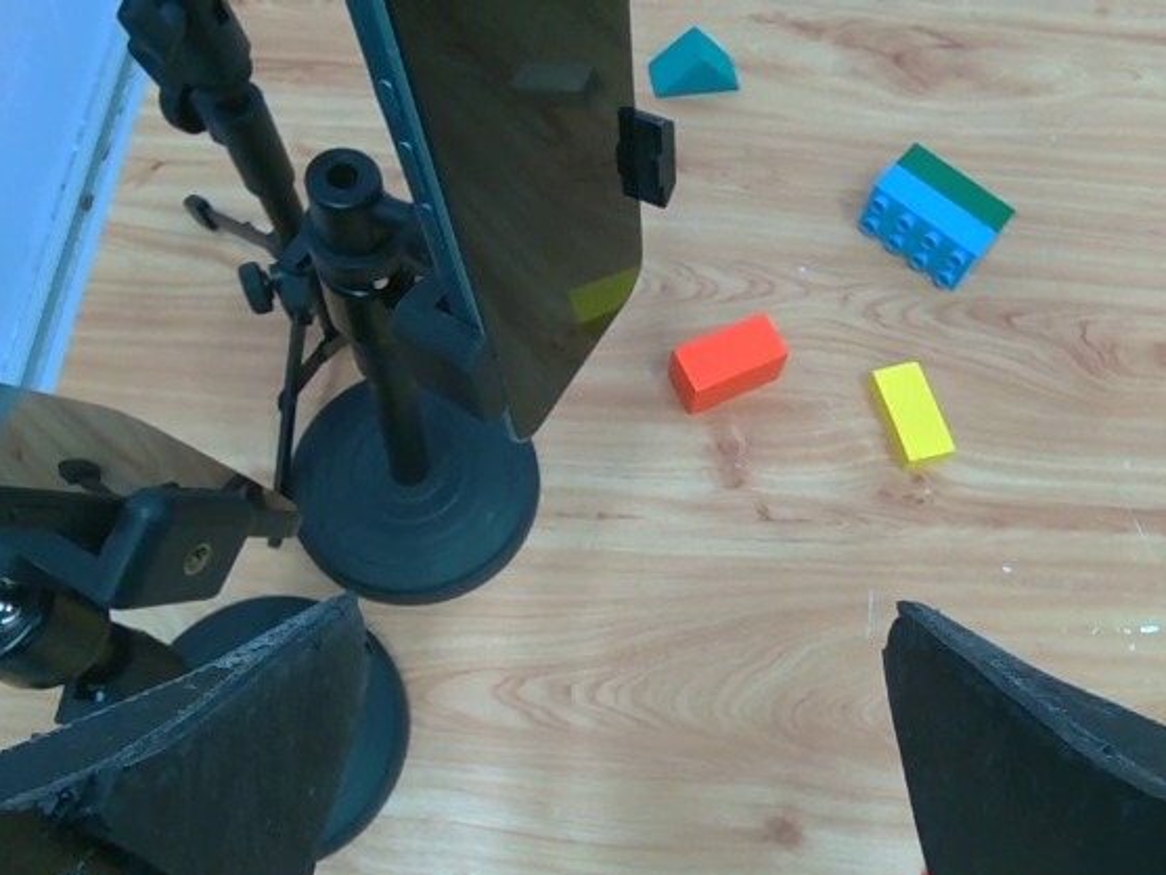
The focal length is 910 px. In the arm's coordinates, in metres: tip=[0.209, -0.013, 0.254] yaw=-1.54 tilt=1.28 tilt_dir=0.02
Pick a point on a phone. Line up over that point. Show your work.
Phone: pixel (503, 78)
Spot straight below the gripper: (600, 774)
Error right in the picture ≈ -0.024 m
Error up in the picture ≈ 0.095 m
Picture right, in the arm's axes = (cos(yaw), sin(yaw)) = (cos(-1.54), sin(-1.54)) = (0.031, -1.000)
Picture up, in the arm's axes = (-sin(yaw), cos(yaw)) = (1.000, 0.031)
Move = error right × picture right + error up × picture up = -0.024 × (0.031, -1.000) + 0.095 × (1.000, 0.031) = (0.094, 0.027) m
New position = tip + move = (0.209, -0.013) + (0.094, 0.027) = (0.303, 0.014) m
Distance to move = √(0.094² + 0.027²) = 0.098 m
Lined up already (within 0.02 m)? 0.098 ≥ 0.02, so no
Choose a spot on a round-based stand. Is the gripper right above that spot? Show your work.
Round-based stand: pixel (411, 543)
Spot straight below the gripper: (600, 774)
Error right in the picture ≈ -0.084 m
Error up in the picture ≈ 0.094 m
Picture right, in the arm's axes = (cos(yaw), sin(yaw)) = (cos(-1.54), sin(-1.54)) = (0.031, -1.000)
Picture up, in the arm's axes = (-sin(yaw), cos(yaw)) = (1.000, 0.031)
Move = error right × picture right + error up × picture up = -0.084 × (0.031, -1.000) + 0.094 × (1.000, 0.031) = (0.091, 0.087) m
New position = tip + move = (0.209, -0.013) + (0.091, 0.087) = (0.300, 0.074) m
Distance to move = √(0.091² + 0.087²) = 0.126 m
Lined up (within 0.02 m)? 0.126 ≥ 0.02, so no
